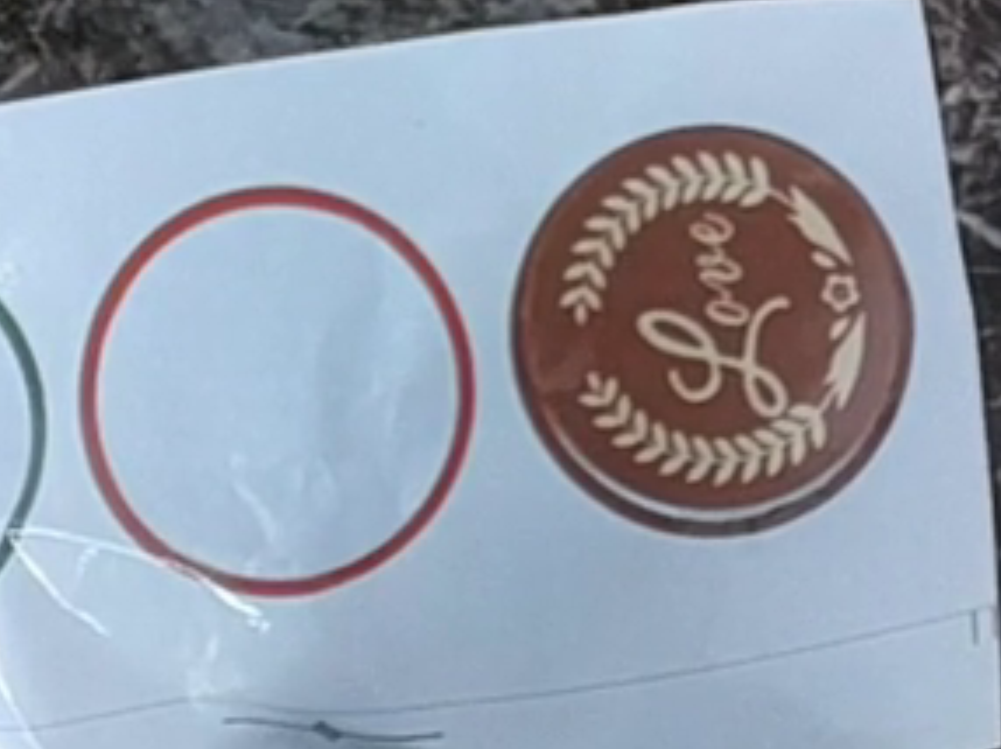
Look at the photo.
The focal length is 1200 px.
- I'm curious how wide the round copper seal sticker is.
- 33 mm
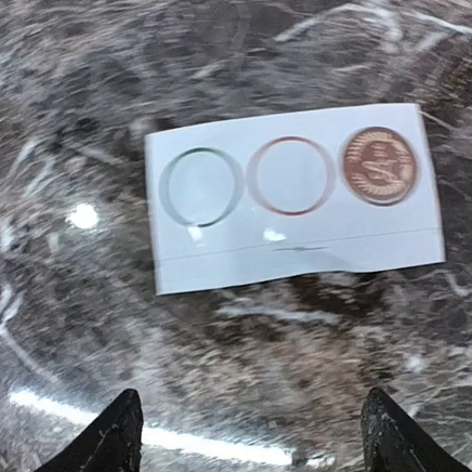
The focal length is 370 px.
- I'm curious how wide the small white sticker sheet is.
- 64 mm
